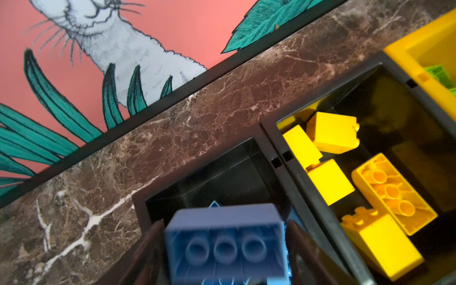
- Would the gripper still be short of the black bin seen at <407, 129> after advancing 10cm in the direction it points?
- no
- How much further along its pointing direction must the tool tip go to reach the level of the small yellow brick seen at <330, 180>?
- The small yellow brick seen at <330, 180> is 5.7cm ahead.
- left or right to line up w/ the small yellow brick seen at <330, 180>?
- That's right.
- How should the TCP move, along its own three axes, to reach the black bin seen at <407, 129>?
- In the gripper's frame, the offset from the fingertips to the black bin seen at <407, 129> is 16.0cm right, 3.2cm up and 6.2cm forward.
